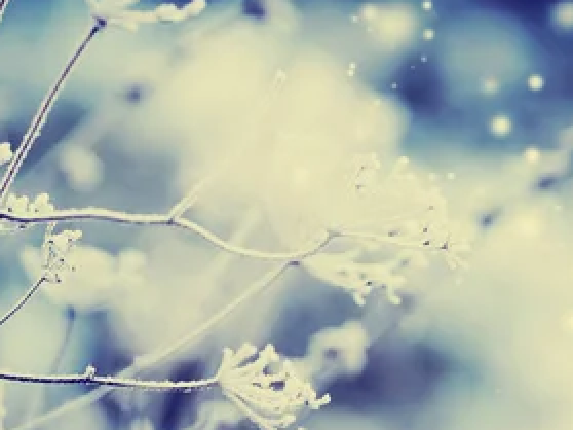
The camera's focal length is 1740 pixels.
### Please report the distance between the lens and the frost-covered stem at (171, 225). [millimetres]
Maybe 342 millimetres.

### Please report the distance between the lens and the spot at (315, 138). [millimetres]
Maybe 475 millimetres.

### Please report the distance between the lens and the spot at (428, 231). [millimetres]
Maybe 344 millimetres.

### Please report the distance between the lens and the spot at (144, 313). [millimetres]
Maybe 478 millimetres.

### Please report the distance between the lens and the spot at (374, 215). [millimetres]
Maybe 349 millimetres.

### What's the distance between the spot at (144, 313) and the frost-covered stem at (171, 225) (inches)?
Around 5.5 inches.

